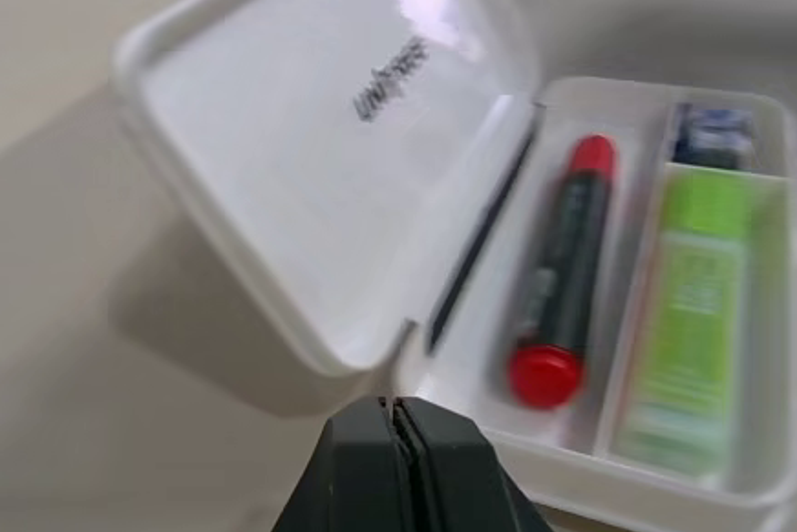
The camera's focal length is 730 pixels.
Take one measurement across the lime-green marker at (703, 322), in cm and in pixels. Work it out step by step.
True span ~ 2.6 cm
Edge pixels: (647, 311), (742, 330)
Apparent span = sqrt((742 - 647)**2 + (330 - 311)**2) = 97 px
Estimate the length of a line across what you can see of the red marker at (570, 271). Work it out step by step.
True span ~ 1.7 cm
Edge pixels: (533, 267), (595, 275)
Apparent span = sqrt((595 - 533)**2 + (275 - 267)**2) = 63 px
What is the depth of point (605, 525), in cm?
16.3
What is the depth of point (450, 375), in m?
0.185
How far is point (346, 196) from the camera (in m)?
0.177
